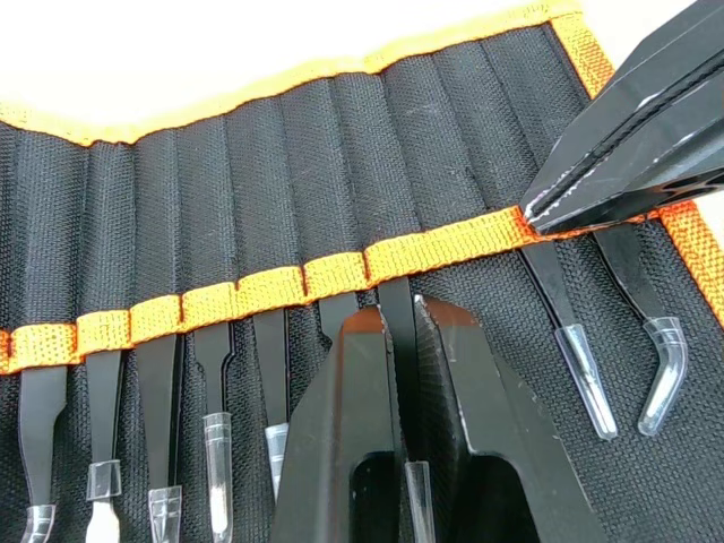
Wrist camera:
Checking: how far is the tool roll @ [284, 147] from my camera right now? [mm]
Around 129 millimeters.
